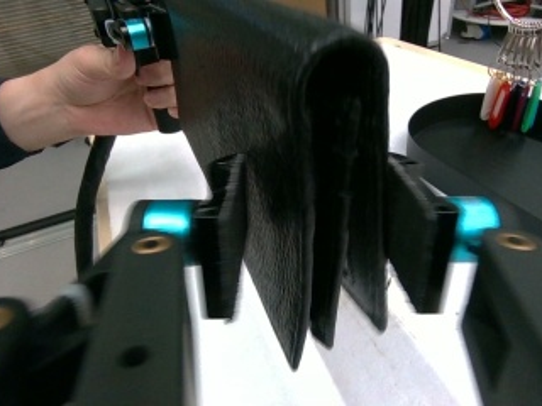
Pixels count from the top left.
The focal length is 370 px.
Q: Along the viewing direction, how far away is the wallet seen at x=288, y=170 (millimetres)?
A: ~89 millimeters.
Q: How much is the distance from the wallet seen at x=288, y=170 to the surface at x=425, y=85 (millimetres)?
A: ~487 millimeters.
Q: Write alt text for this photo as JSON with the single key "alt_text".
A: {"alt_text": "A gripper with black jaws and bright blue-green parts holds a folded black leather-like item over a white table, with a person's hand at the left."}
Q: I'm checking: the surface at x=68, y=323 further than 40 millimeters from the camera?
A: Yes.
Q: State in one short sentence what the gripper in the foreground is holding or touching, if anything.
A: The gripper's jaws are closed around a folded black, leather-like object.
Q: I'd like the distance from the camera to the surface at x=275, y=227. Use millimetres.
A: ~107 millimeters.
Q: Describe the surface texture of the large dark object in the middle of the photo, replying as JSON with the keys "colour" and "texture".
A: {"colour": "black", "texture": "grained, leather-like"}
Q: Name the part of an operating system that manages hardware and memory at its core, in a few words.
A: The kernel
